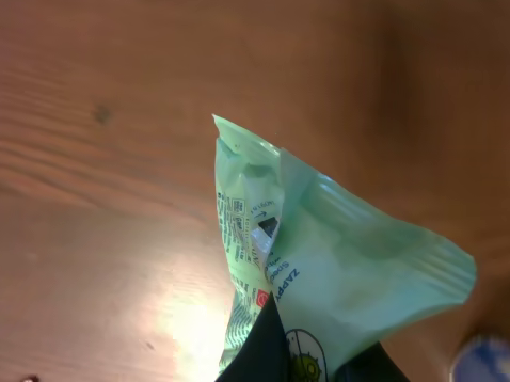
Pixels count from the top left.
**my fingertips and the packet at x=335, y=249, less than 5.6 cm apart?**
Yes

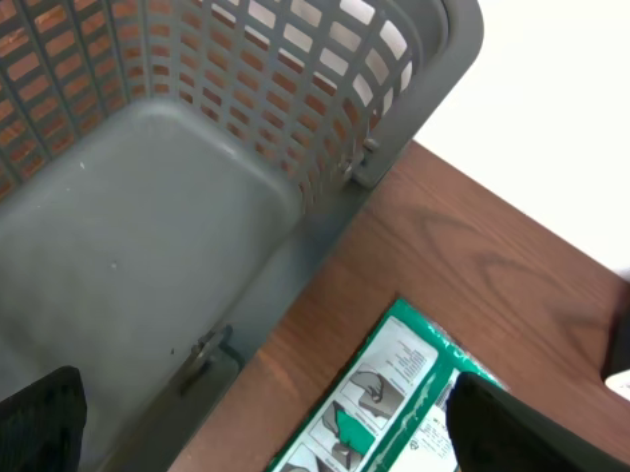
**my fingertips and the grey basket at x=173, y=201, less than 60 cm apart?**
Yes

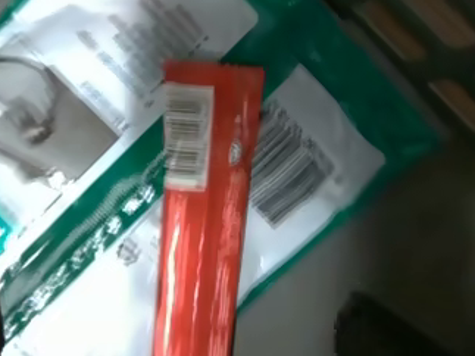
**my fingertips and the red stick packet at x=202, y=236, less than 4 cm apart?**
No

